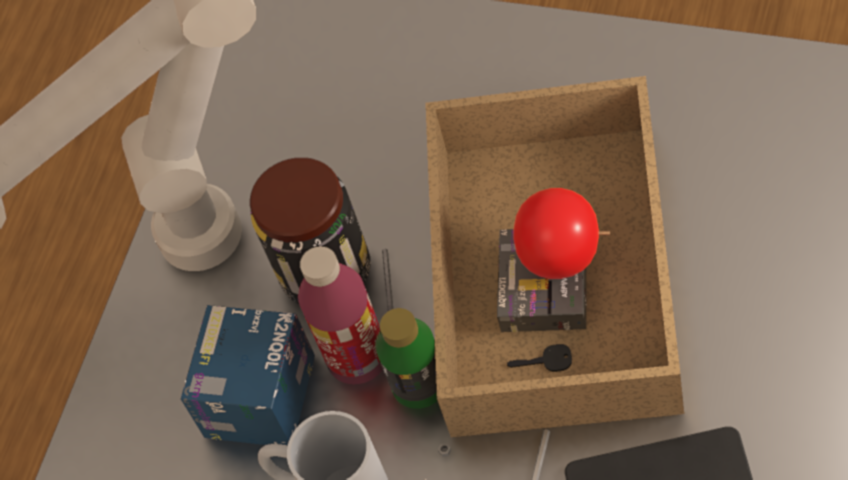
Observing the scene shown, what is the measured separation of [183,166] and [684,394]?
471 mm

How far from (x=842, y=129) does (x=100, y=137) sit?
1.350 meters

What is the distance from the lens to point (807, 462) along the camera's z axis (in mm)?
1554

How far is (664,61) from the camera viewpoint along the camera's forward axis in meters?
1.783

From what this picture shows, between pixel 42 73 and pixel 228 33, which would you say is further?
pixel 42 73

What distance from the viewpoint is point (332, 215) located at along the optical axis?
63.11 inches

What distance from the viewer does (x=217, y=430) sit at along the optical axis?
1.634 metres

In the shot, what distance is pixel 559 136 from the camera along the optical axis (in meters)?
1.749

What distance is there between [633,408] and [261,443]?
325 mm

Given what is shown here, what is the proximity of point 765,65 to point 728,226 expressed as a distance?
0.179 meters

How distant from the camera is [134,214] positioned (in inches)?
105.38

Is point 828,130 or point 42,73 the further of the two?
point 42,73

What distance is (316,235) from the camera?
1605 mm

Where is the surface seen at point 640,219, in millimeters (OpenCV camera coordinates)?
(195, -18, 1695)

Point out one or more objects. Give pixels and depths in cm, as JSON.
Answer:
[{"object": "jar", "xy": [305, 219], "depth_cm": 160.1}]

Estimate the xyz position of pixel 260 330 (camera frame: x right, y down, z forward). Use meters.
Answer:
(-0.140, 0.077, 1.611)

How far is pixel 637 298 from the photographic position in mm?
1654
